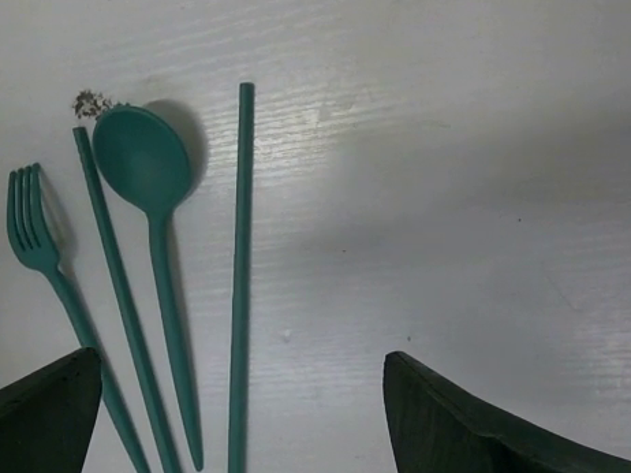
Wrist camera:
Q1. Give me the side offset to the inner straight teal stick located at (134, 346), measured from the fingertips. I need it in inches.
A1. 2.2 in left

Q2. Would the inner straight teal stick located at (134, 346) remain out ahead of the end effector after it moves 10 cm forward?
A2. no

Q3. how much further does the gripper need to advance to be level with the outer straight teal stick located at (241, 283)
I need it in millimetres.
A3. 70 mm

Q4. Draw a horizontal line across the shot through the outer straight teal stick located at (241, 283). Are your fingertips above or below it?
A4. below

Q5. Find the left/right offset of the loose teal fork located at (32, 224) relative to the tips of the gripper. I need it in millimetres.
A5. 99 mm left

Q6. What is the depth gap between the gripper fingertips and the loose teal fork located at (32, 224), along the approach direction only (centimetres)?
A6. 9.9 cm

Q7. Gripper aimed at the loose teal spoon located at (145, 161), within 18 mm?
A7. no

